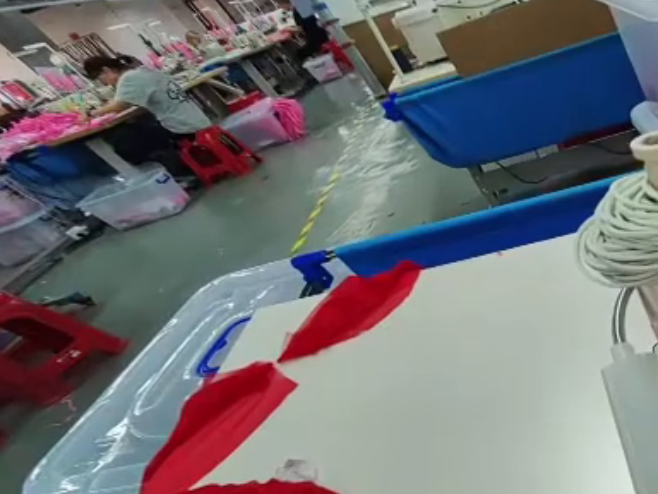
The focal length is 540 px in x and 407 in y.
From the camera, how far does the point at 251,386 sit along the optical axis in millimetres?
578

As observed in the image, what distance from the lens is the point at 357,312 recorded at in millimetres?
604

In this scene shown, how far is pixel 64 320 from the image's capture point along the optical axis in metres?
3.244

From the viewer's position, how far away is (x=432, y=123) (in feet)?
5.255

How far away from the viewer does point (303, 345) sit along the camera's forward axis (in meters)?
0.598

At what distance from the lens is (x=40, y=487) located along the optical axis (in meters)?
0.862

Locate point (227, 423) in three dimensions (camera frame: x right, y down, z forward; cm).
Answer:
(-8.1, 20.6, 54.2)

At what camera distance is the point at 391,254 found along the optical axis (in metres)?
0.772

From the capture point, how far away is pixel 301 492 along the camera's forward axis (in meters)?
0.381

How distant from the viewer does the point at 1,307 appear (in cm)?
290.4
